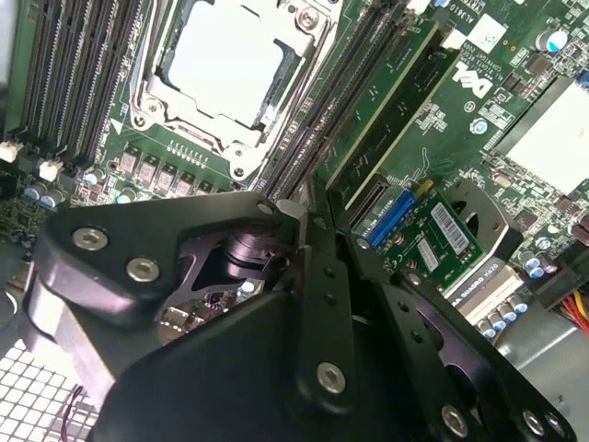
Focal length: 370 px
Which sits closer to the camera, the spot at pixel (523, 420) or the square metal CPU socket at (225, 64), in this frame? The spot at pixel (523, 420).
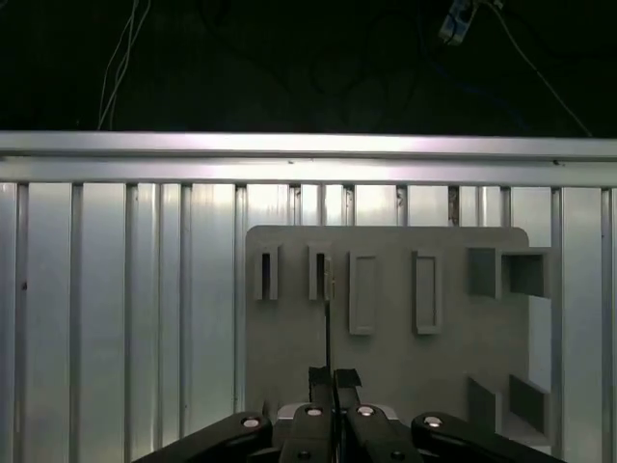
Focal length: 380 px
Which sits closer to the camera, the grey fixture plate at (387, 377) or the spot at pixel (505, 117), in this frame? The grey fixture plate at (387, 377).
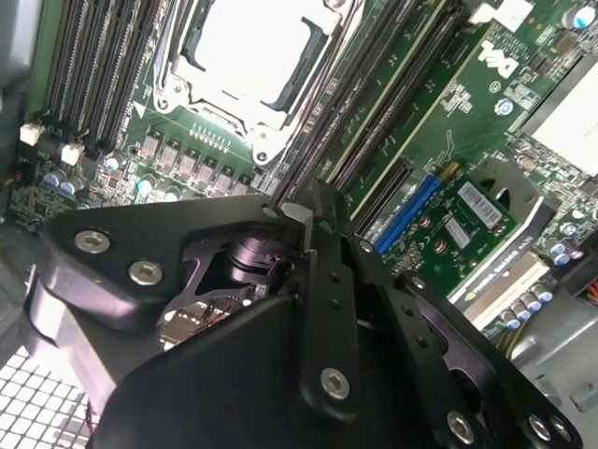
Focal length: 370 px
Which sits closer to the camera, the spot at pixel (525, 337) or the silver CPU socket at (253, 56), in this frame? The silver CPU socket at (253, 56).
